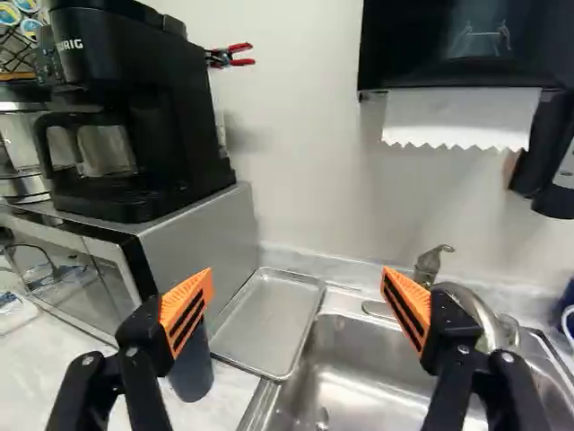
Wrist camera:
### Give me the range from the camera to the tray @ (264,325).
The tray @ (264,325) sits about 531 millimetres away.

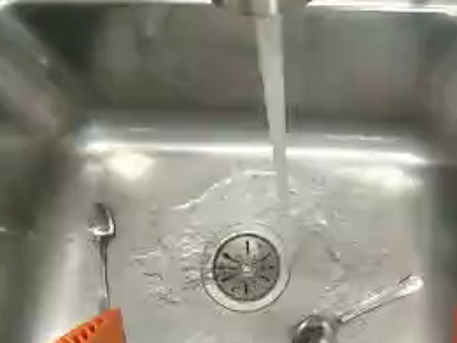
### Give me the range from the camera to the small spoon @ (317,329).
The small spoon @ (317,329) sits about 478 millimetres away.

